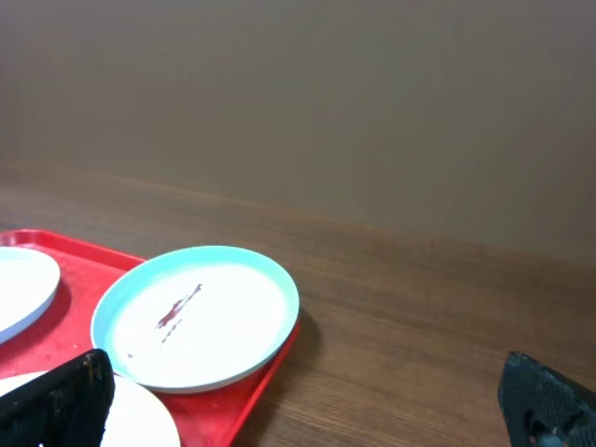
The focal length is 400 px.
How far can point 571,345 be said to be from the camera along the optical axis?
393 millimetres

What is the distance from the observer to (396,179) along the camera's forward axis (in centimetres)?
59.5

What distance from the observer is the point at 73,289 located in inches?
16.71

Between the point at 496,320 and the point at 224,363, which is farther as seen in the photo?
the point at 496,320

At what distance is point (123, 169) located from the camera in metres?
0.764

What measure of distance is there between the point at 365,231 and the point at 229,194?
251mm

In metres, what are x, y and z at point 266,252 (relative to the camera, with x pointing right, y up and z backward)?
(-0.041, -0.038, -0.526)

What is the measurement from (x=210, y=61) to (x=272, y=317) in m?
0.432

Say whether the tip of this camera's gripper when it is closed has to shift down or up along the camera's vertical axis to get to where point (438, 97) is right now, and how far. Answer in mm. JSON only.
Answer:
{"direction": "up", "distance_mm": 204}

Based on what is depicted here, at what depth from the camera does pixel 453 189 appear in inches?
22.55

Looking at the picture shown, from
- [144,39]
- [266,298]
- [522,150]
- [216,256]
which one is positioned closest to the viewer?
[266,298]

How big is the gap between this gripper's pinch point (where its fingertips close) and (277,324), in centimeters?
28.3

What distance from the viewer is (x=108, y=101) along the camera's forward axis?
71.6 cm

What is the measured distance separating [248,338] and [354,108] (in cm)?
36.6

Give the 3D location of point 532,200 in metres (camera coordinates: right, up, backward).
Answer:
(0.322, 0.032, -0.543)

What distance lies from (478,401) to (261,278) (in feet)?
0.756

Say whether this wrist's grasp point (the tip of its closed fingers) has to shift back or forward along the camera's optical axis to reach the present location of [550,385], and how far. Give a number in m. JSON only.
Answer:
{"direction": "back", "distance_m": 0.019}

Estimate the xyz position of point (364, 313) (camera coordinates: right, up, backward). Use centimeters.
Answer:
(7.0, -9.4, -42.2)

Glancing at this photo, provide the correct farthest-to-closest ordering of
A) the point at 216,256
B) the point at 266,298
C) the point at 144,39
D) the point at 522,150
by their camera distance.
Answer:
the point at 144,39 > the point at 522,150 > the point at 216,256 > the point at 266,298

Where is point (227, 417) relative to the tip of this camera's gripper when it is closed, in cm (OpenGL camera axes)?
(-5.3, -10.7, -19.8)

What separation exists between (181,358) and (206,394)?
43mm

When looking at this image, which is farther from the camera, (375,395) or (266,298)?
(266,298)

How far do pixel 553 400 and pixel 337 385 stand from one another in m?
0.277

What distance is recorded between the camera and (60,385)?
76mm

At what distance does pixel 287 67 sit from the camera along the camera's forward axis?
1.926ft

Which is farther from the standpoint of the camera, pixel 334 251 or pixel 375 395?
pixel 334 251

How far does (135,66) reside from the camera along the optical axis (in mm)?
671
